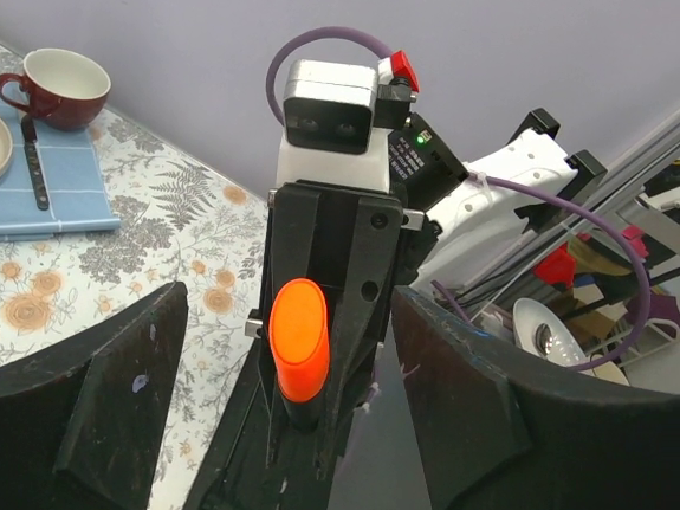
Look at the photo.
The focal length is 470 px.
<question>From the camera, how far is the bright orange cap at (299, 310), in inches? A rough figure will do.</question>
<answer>5</answer>
